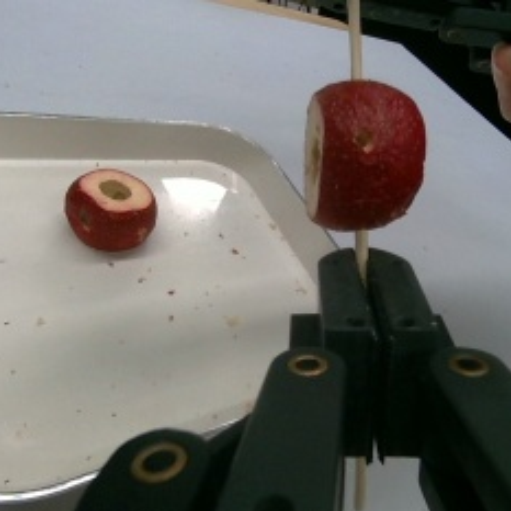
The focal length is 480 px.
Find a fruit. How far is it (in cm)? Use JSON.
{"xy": [365, 128], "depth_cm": 8.1}
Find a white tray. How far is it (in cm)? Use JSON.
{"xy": [60, 345], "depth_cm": 14.6}
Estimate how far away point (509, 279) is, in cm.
28.4
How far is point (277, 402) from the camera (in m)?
0.063
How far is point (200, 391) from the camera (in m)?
0.154
